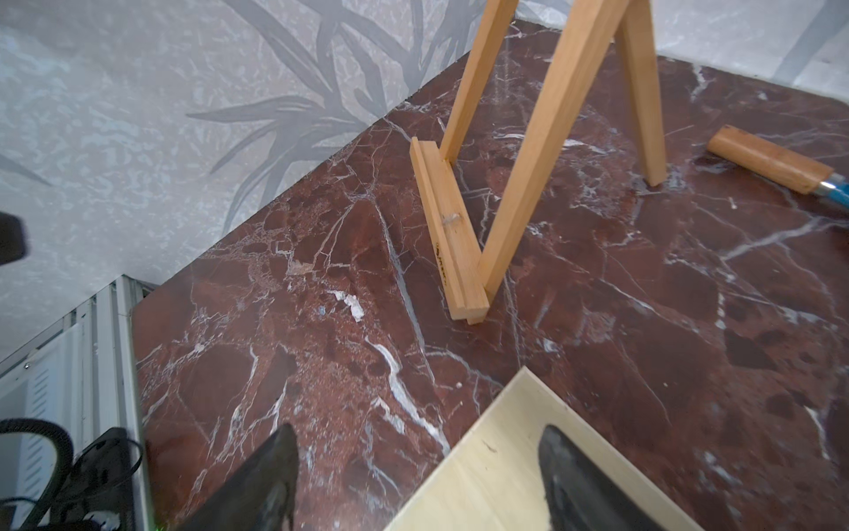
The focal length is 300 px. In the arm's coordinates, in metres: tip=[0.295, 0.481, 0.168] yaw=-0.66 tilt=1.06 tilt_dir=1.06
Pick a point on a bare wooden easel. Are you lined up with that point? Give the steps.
Bare wooden easel: at (473, 271)
Where the gripper would land if lowered straight down: (468, 459)
Gap right in the picture ≈ 0.020 m
Gap up in the picture ≈ 0.117 m
Picture right, in the arm's axes = (cos(yaw), sin(yaw)) = (cos(-0.66), sin(-0.66)) = (0.790, -0.613)
Picture up, in the arm's axes = (-sin(yaw), cos(yaw)) = (0.613, 0.790)
Move = gap right × picture right + gap up × picture up = 0.020 × (0.790, -0.613) + 0.117 × (0.613, 0.790) = (0.088, 0.080) m
New position = tip + move = (0.295, 0.481) + (0.088, 0.080) = (0.383, 0.561) m
Distance to move = √(0.088² + 0.080²) = 0.119 m
Lined up (within 0.02 m)? 0.119 ≥ 0.02, so no
